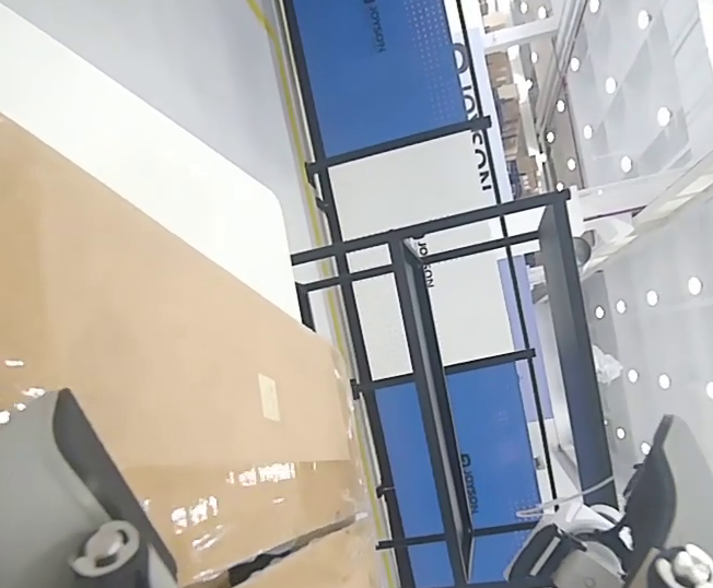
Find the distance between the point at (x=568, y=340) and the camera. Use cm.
It's about 107.7 cm away.
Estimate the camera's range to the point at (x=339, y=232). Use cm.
About 343.2 cm from the camera.
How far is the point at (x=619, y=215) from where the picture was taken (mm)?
5003 mm or so.
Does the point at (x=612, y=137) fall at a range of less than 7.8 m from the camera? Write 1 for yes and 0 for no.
1
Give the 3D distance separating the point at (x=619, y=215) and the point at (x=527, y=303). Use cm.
Roughly 251.3 cm.
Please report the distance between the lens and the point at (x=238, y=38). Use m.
That's 2.831 m.
